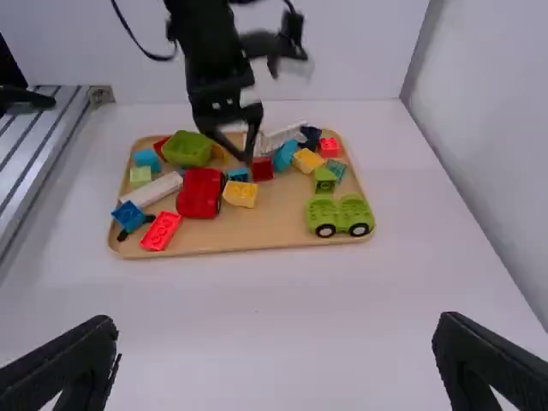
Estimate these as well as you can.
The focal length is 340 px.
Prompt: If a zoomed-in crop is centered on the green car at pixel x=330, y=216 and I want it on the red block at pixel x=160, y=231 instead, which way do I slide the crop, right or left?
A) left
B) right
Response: A) left

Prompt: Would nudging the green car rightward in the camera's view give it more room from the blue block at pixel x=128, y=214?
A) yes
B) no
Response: A) yes

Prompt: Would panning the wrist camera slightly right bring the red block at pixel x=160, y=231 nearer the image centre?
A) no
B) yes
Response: A) no

